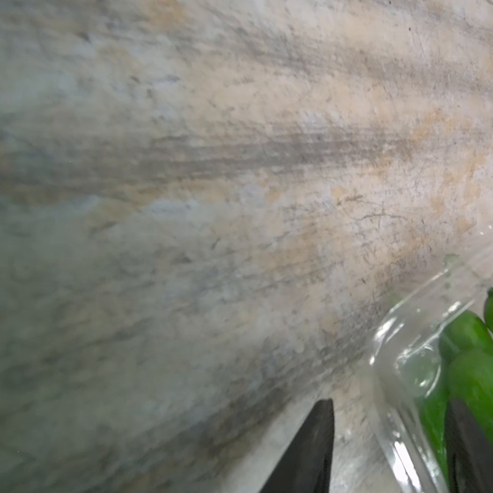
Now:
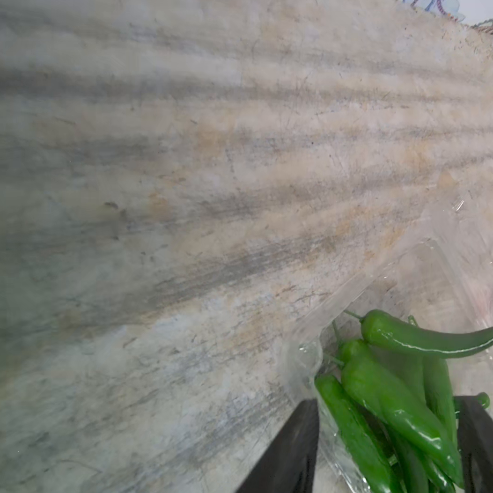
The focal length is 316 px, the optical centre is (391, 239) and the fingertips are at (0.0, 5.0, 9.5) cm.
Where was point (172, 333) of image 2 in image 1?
[180, 227]
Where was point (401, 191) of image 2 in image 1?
[484, 107]
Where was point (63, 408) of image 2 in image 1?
out of view
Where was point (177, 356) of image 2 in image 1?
[187, 267]
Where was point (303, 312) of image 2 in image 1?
[371, 237]
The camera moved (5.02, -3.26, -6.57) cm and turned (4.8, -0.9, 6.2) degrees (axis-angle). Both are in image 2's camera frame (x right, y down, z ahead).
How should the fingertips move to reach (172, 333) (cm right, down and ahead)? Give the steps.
Match in image 1: (180, 227)
Lens distortion: small, but non-square pixels can throw off triangulation
Depth by eye ~ 15.6 cm
Right of the camera ~ -10.8 cm
Down from the camera ~ 4.3 cm
From the fingertips = (right, down, depth) - fingertips = (-10.8, 4.3, 15.6) - (0.0, 5.0, 9.5) = (-10.8, -0.7, 6.1) cm
Would closing now pinch that exact spot? no
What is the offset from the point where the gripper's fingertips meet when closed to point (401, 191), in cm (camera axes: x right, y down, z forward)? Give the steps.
Match in image 1: (484, 107)
Lens distortion: small
With the camera's turn undone = (484, 107) rotated by (-4.8, 0.9, -6.2) degrees = (473, 127)
Parallax in x = 473 - 401 = 72 px
Pixels from centre = 473 - 391 = 82 px
Depth = (focal length * move right - pixels from centre * move ahead) / parallax = (316 * 5.02 - 82 * (-6.57)) / 72 = (1586.32 - (-538.74)) / 72 = 2125.06 / 72 = 29.5 cm
Right of the camera ~ 0.9 cm
Down from the camera ~ -4.3 cm
From the fingertips = (right, down, depth) - fingertips = (0.9, -4.3, 29.5) - (0.0, 5.0, 9.5) = (0.9, -9.3, 20.0) cm
Would closing now pinch that exact spot? no
